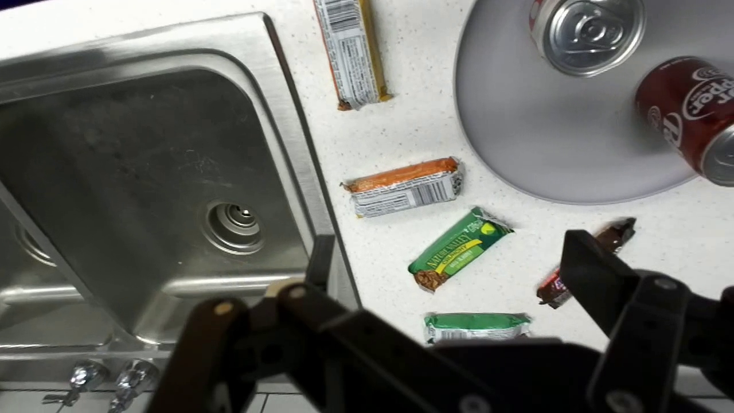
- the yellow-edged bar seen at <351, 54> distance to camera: 34 cm.
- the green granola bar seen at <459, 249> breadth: 5 cm.
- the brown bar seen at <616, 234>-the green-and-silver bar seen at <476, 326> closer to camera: The brown bar.
